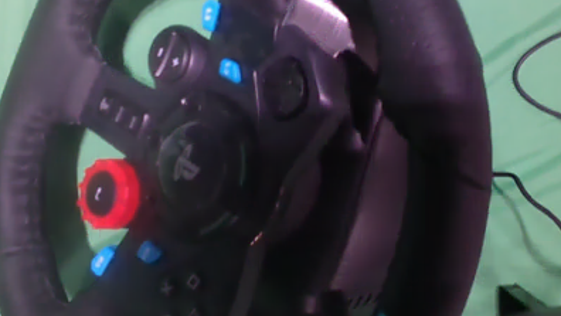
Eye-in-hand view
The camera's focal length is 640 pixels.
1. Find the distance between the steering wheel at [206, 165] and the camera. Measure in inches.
11.4 in
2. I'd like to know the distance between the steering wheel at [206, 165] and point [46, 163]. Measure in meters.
0.123 m
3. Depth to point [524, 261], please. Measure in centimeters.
53.0 cm
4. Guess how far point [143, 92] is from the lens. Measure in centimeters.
32.3 cm
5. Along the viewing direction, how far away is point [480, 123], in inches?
8.4 in
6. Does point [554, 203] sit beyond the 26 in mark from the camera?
no
